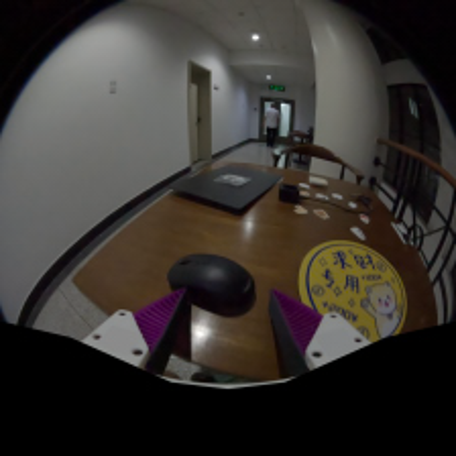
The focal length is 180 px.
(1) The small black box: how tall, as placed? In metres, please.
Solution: 0.032 m
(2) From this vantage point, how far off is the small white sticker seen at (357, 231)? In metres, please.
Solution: 0.323 m
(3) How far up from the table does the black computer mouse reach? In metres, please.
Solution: 0.043 m
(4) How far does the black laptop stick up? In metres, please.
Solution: 0.018 m
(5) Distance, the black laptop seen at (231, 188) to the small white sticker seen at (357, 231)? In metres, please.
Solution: 0.334 m
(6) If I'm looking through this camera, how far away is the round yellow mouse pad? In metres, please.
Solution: 0.213 m
